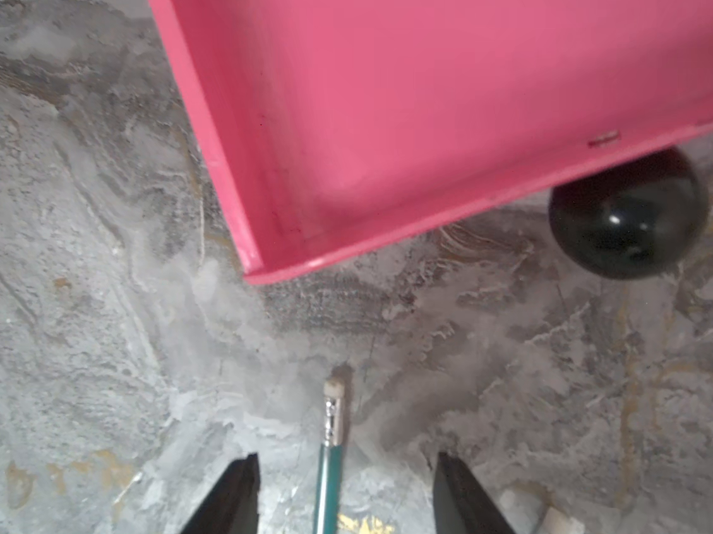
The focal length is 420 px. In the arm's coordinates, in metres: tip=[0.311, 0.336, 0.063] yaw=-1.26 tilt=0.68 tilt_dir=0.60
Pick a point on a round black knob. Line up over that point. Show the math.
Round black knob: at (628, 217)
Spot straight below the gripper: (386, 429)
Offset right in the picture ~ 0.060 m
Offset up in the picture ~ 0.053 m
Picture right, in the arm's axes = (cos(yaw), sin(yaw)) = (cos(-1.26), sin(-1.26)) = (0.306, -0.952)
Picture up, in the arm's axes = (-sin(yaw), cos(yaw)) = (0.952, 0.306)
Move = offset right * picture right + offset up * picture up = 0.060 * (0.306, -0.952) + 0.053 * (0.952, 0.306) = (0.069, -0.041) m
Goal = tip + move = (0.311, 0.336) + (0.069, -0.041) = (0.380, 0.295) m
Distance to move = sqrt(0.069**2 + (-0.041)**2) = 0.080 m
Lined up before the move (within 0.02 m)? 0.080 >= 0.02, so no
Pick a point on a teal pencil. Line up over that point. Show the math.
Teal pencil: at (333, 388)
Spot straight below the gripper: (386, 429)
Offset right in the picture ~ -0.017 m
Offset up in the picture ~ 0.013 m
Picture right, in the arm's axes = (cos(yaw), sin(yaw)) = (cos(-1.26), sin(-1.26)) = (0.306, -0.952)
Picture up, in the arm's axes = (-sin(yaw), cos(yaw)) = (0.952, 0.306)
Move = offset right * picture right + offset up * picture up = -0.017 * (0.306, -0.952) + 0.013 * (0.952, 0.306) = (0.007, 0.020) m
Goal = tip + move = (0.311, 0.336) + (0.007, 0.020) = (0.318, 0.356) m
Distance to move = sqrt(0.007**2 + 0.020**2) = 0.021 m
Lined up before the move (within 0.02 m)? 0.021 >= 0.02, so no
